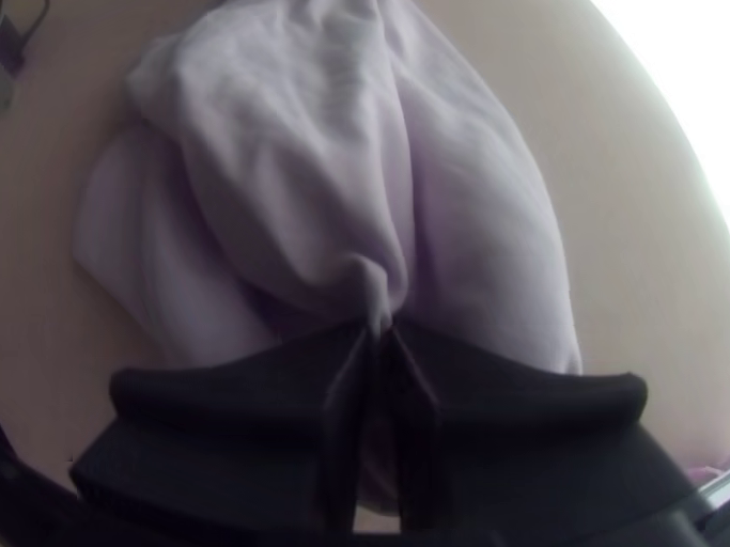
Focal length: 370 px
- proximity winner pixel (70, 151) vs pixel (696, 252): pixel (70, 151)
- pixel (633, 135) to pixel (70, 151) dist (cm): 47.9
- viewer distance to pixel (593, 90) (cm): 26.5
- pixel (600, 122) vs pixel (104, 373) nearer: pixel (104, 373)
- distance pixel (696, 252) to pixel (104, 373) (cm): 49.4
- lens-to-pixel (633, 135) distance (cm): 26.3
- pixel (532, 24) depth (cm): 27.0
